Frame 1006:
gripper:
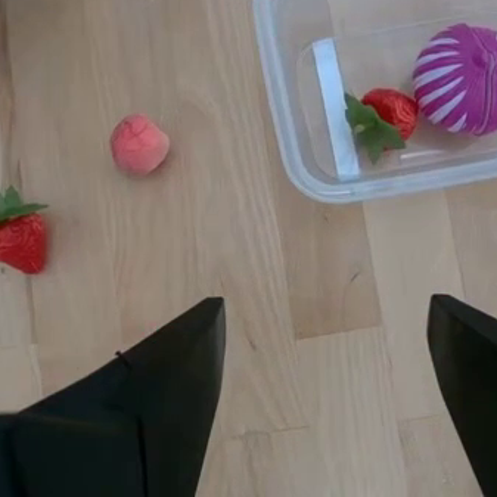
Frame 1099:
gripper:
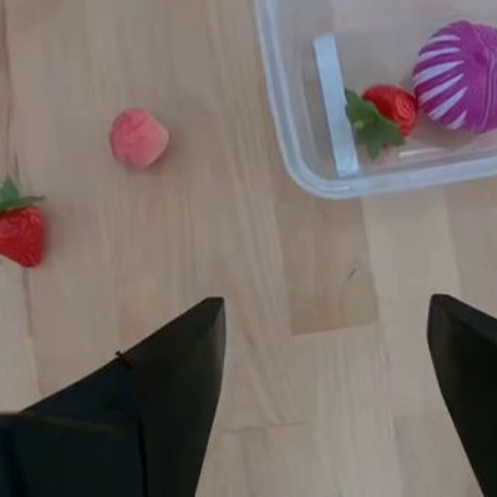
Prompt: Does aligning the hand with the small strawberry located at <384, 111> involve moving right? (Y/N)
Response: Y

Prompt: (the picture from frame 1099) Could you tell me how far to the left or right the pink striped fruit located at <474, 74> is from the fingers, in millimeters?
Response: 82 millimeters right

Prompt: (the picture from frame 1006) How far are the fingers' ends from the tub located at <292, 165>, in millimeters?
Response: 117 millimeters

